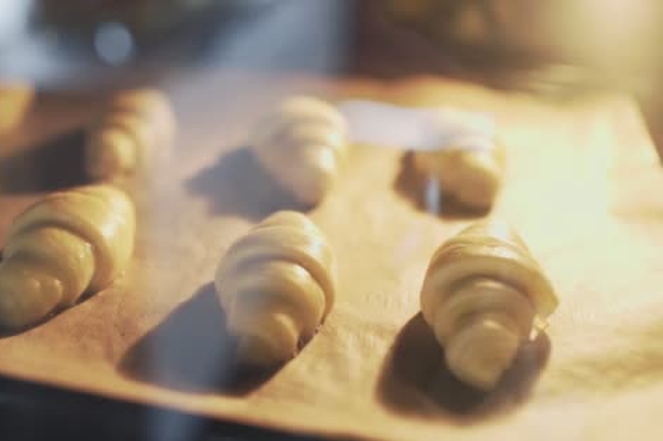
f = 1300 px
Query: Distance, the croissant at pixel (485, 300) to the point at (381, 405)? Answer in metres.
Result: approx 0.070 metres
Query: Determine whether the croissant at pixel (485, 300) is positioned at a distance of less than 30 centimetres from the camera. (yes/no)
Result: no
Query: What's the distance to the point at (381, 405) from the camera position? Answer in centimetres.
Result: I'd estimate 56.1 centimetres.
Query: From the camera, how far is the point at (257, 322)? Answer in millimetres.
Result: The depth is 586 millimetres.
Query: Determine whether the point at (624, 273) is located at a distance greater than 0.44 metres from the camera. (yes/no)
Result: yes
